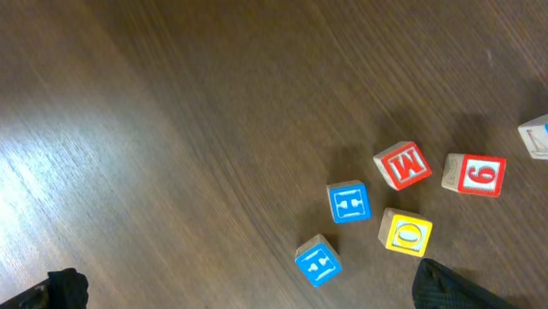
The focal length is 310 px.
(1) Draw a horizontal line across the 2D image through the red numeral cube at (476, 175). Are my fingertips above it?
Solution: No.
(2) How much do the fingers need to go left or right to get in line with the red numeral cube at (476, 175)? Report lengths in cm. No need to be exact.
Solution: Should be 18 cm right.
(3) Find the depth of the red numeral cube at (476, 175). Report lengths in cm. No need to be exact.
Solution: It's roughly 24 cm from the lens.
